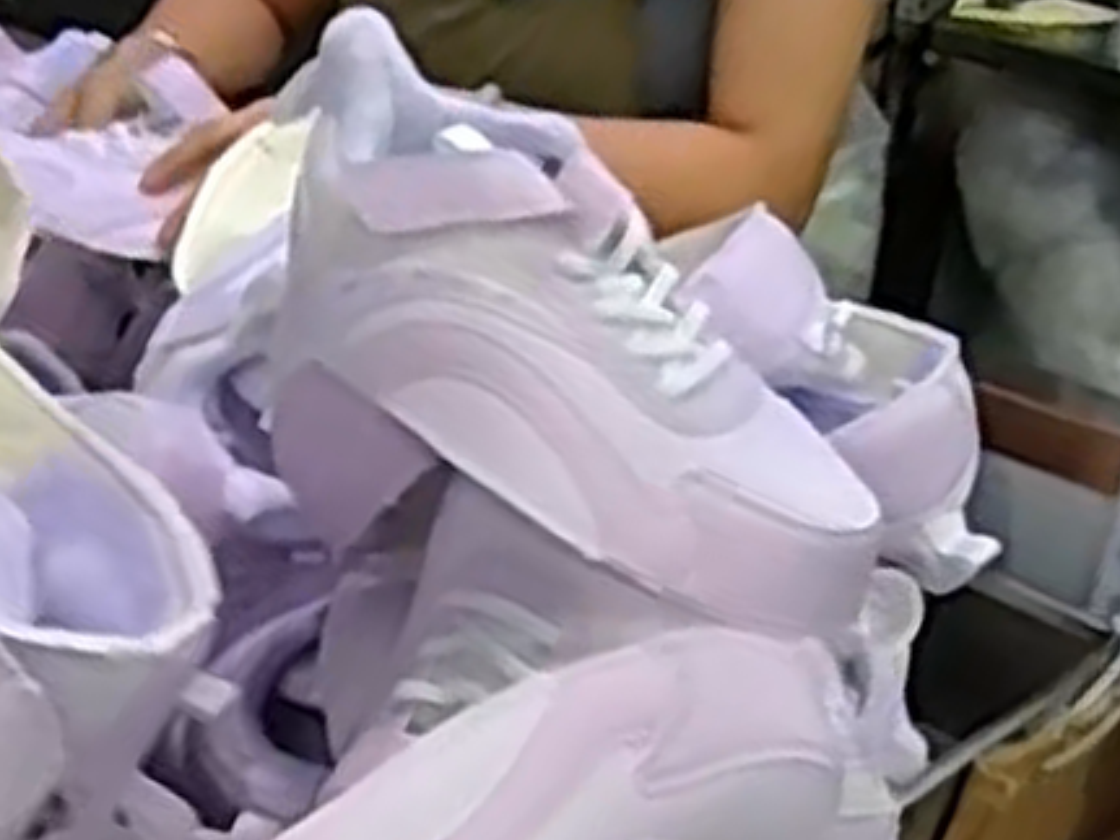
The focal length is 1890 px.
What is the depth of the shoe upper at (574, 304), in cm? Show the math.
Edge pixels: (340, 18), (844, 629)
Physical size ~ 25.2 cm
Size in the image = sqrt((844 - 340)**2 + (629 - 18)**2) = 792 px
Distance = focal length * physical size / size in the image = 1890 * 25.2 / 792 = 60.1 cm
